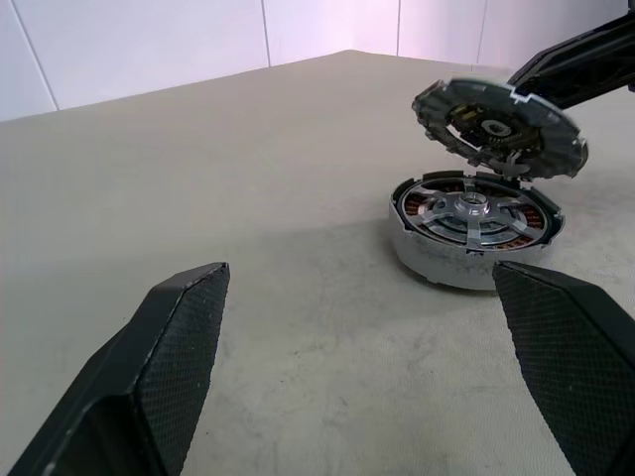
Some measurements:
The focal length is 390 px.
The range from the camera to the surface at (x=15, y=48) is 52.3 centimetres.
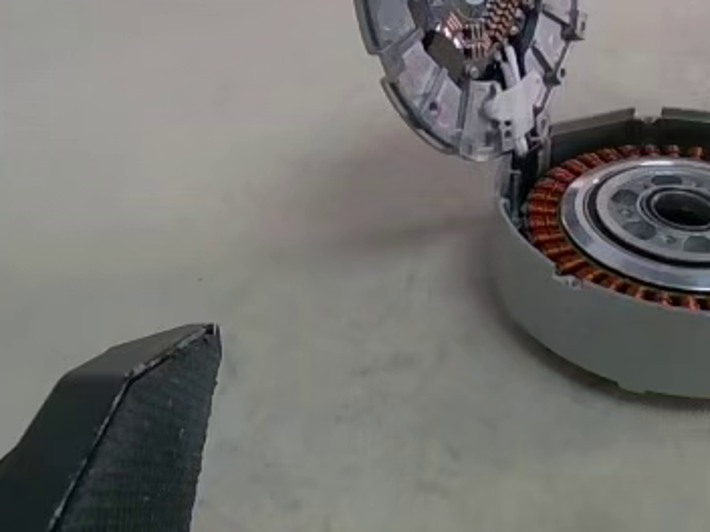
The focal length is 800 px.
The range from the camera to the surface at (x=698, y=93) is 26.7 centimetres.
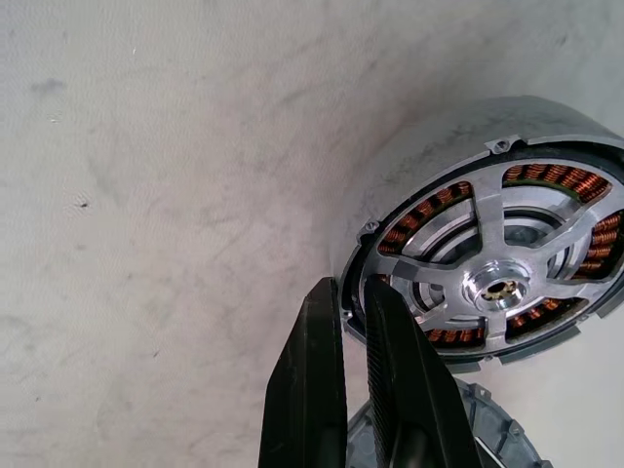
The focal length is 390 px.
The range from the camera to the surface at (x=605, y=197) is 8.8 centimetres.
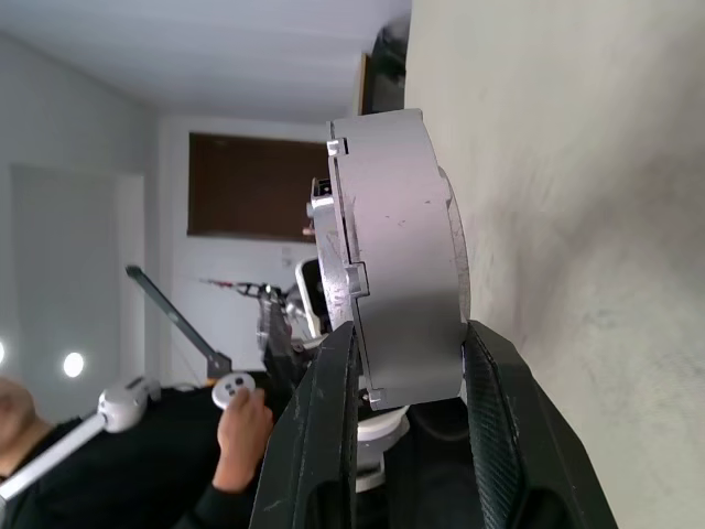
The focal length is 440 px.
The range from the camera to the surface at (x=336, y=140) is 10.5 centimetres.
